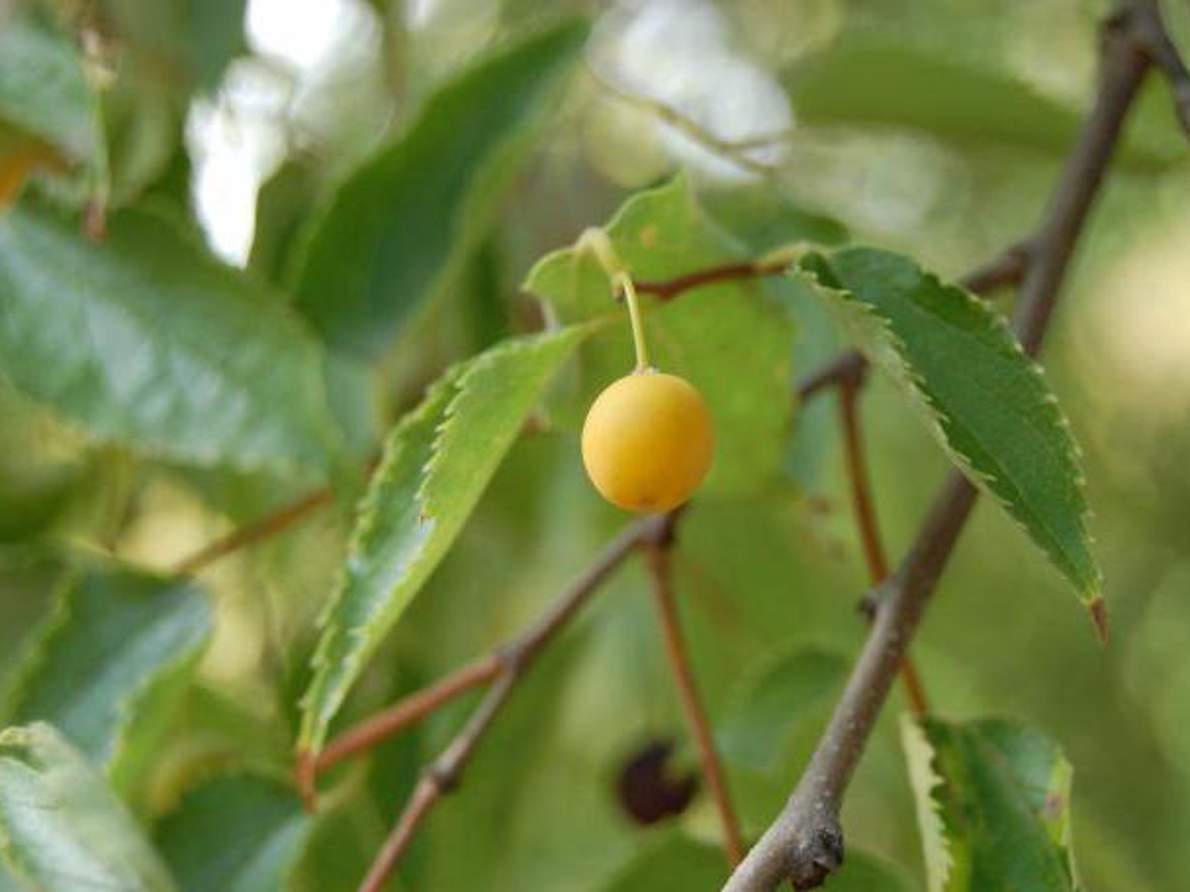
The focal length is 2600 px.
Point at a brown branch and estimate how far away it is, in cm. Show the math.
Location: (869, 519)
Endpoints: (838, 386), (920, 714)
Span in the image = sqrt((920 - 838)**2 + (714 - 386)**2) = 338 px
True span ~ 2.9 cm
Depth = focal length * true span / span in the image = 2600 * 2.9 / 338 = 22.3 cm
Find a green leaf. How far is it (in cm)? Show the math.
Location: (425, 503)
Endpoints: (300, 742), (523, 339)
Span in the image = sqrt((523 - 300)**2 + (742 - 339)**2) = 461 px
True span ~ 3.2 cm
Depth = focal length * true span / span in the image = 2600 * 3.2 / 461 = 18.0 cm
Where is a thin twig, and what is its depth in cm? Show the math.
Location: (689, 689)
Endpoints: (650, 540), (736, 865)
Span in the image = sqrt((736 - 650)**2 + (865 - 540)**2) = 336 px
True span ~ 2.8 cm
Depth = focal length * true span / span in the image = 2600 * 2.8 / 336 = 21.7 cm
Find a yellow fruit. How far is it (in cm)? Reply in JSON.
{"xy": [646, 443], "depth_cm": 17.0}
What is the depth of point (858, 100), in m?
0.282
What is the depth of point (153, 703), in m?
0.216
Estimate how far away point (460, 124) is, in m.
0.248
